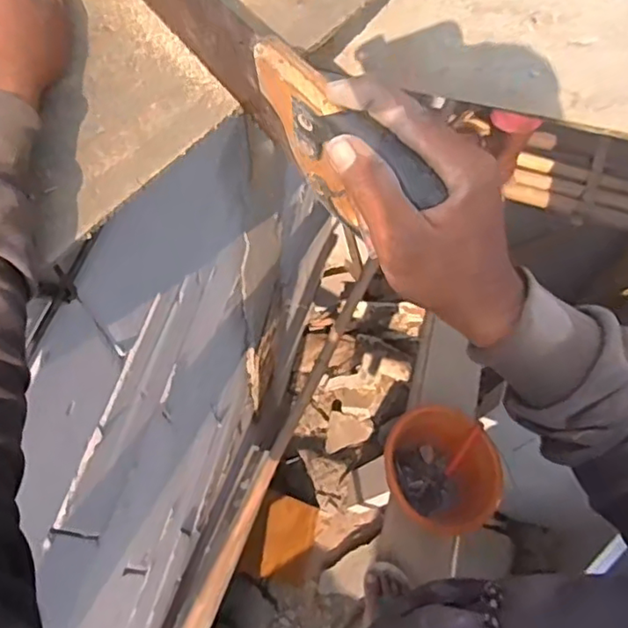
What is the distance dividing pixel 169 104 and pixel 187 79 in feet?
0.080

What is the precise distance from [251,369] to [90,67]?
1.492m

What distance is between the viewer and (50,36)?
1.138 ft

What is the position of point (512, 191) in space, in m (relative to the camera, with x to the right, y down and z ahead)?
(0.668, -0.430, 2.078)

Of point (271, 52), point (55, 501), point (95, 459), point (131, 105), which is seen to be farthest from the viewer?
point (95, 459)

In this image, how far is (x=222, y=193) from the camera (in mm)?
895

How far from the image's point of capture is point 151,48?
0.400 meters

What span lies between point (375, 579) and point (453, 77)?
1.146 metres

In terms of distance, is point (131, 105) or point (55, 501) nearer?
point (131, 105)

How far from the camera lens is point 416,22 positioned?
586mm

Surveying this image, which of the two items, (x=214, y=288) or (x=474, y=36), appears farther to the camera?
(x=214, y=288)

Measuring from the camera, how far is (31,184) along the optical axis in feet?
1.183

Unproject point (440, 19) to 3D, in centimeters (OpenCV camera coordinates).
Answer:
(12.6, -29.7, 58.3)

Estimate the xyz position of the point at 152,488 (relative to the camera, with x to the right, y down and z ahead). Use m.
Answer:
(-0.276, 0.289, 1.021)

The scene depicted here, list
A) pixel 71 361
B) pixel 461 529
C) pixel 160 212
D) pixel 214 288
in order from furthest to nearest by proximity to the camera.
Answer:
pixel 461 529
pixel 214 288
pixel 160 212
pixel 71 361

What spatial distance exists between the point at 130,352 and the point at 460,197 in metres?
0.513

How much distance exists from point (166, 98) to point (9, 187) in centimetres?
14.4

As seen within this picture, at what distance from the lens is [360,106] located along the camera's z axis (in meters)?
0.316

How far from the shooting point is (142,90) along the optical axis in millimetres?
394

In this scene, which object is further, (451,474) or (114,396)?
(451,474)

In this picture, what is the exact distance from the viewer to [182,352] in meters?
0.952

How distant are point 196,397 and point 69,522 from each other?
478 mm

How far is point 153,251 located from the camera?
77.9cm
